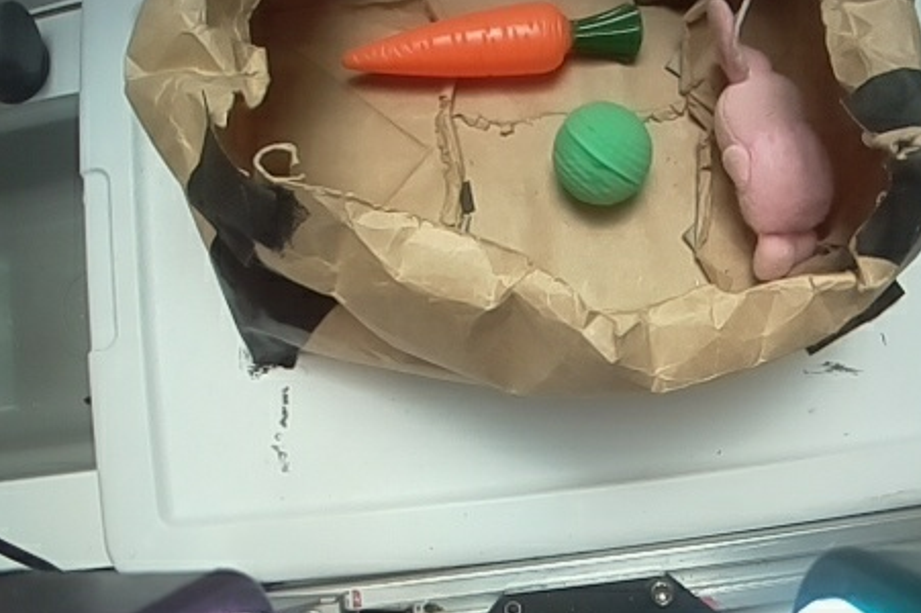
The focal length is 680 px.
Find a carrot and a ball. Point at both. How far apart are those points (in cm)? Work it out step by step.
Carrot: at (527, 37), depth ≈ 28.5 cm
Ball: at (603, 144), depth ≈ 27.6 cm
Gap across the image ≈ 5.8 cm
Depth gap = 28.5 - 27.6 = 0.9 cm
Total distance = sqrt(gap across the image^2 + depth gap^2) = sqrt(5.8^2 + 0.9^2) = 5.9 cm
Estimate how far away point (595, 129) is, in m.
0.276
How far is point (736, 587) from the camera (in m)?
0.282
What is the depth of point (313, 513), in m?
0.287
